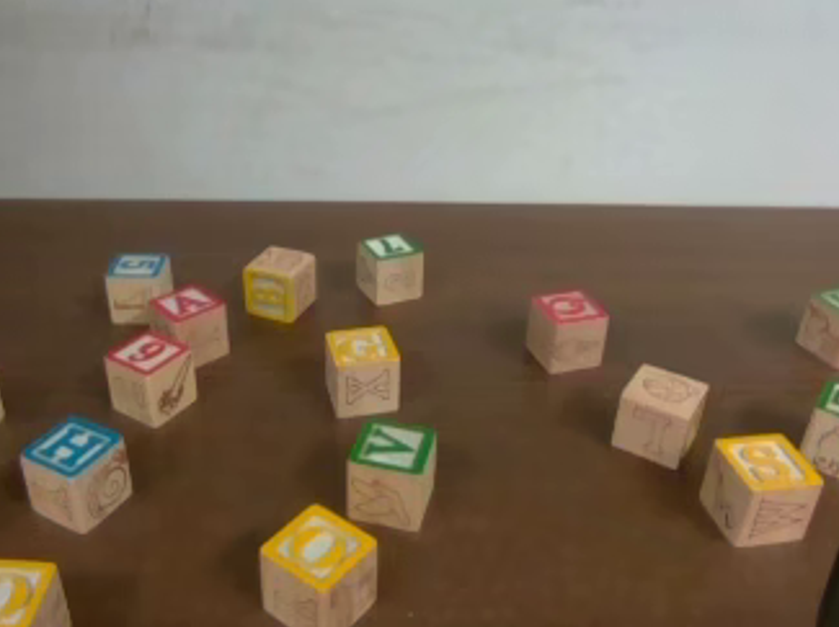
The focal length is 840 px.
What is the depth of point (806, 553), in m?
0.332
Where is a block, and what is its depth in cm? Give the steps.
Location: (318, 558)
Endpoints: (285, 621), (352, 526)
Size in pixels = sqrt((352 - 285)^2 + (621 - 526)^2) = 116 px
Real size ≈ 4.1 cm
Depth = focal length * real size / size in pixels = 840 * 4.1 / 116 = 29.7 cm
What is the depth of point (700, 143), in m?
0.611
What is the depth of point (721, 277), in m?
0.535
